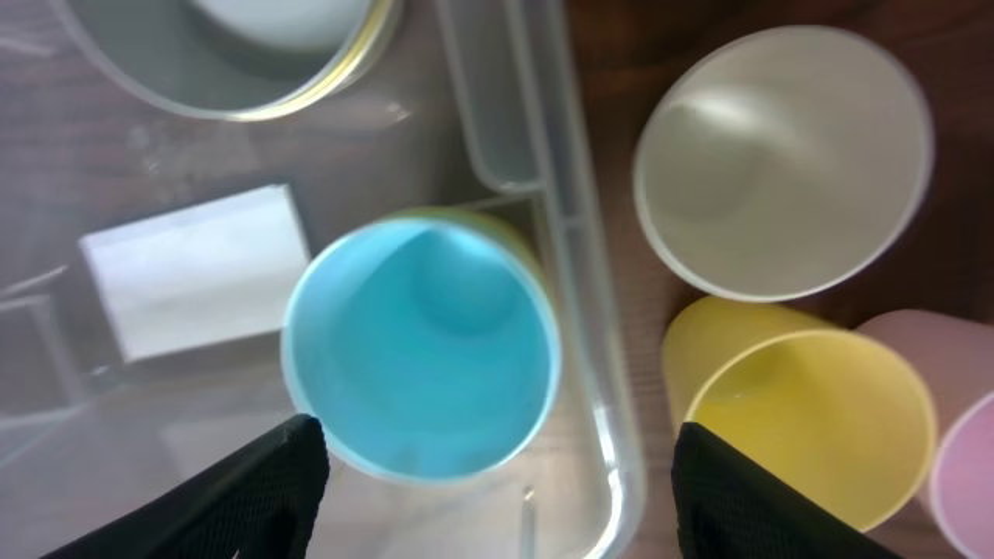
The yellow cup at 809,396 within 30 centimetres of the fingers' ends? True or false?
true
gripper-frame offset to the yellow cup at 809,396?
right: 13.4 centimetres, down: 6.3 centimetres and forward: 10.2 centimetres
